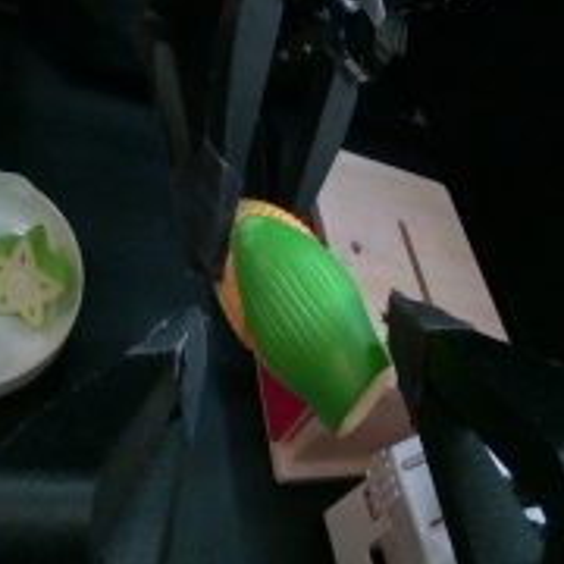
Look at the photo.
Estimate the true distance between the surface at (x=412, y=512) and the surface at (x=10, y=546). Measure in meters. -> roughly 0.222 meters
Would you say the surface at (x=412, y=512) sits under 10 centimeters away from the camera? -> nope
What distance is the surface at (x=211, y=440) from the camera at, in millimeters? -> roughly 328 millimeters
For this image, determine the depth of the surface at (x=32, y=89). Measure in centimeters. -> roughly 39.2 centimeters
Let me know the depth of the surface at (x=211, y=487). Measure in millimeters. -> roughly 313 millimeters
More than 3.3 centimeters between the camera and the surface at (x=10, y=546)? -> yep
